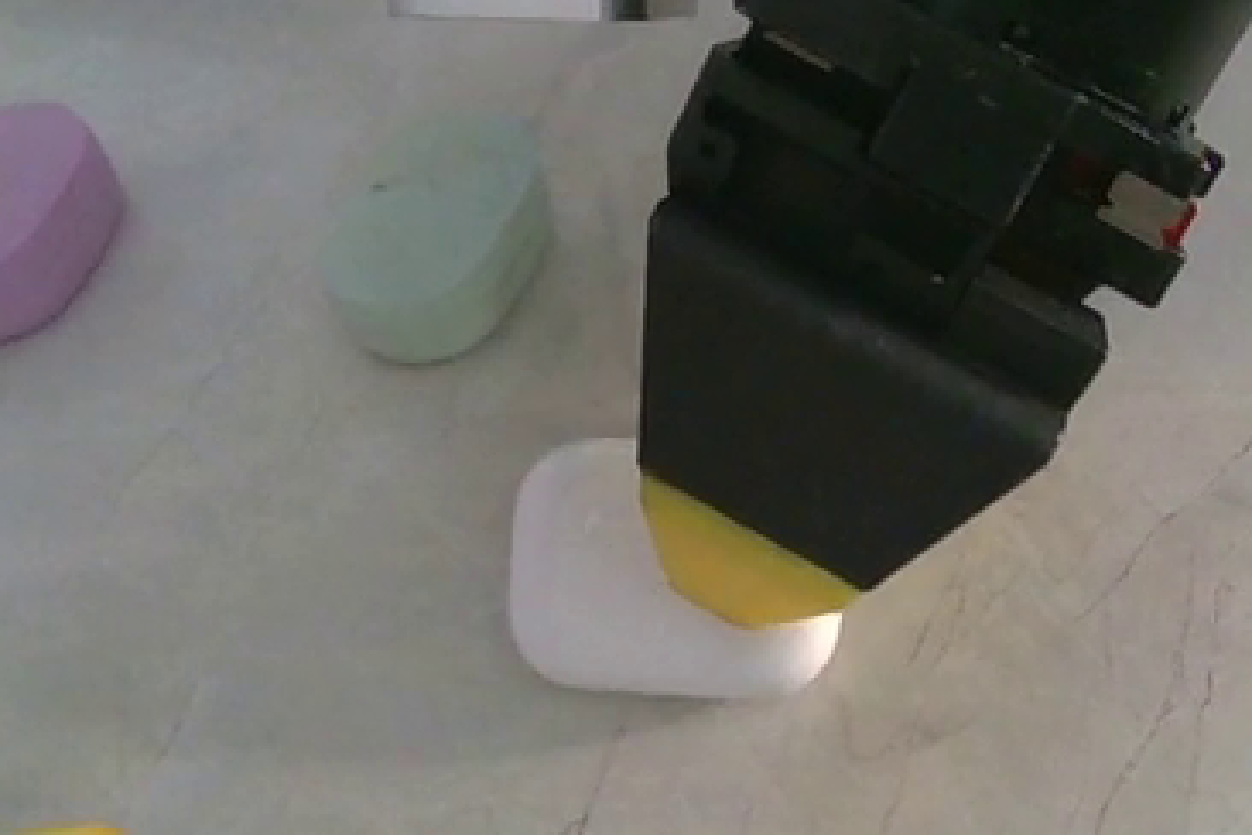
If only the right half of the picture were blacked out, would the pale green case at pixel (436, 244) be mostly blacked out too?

no

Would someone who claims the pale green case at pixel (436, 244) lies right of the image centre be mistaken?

yes

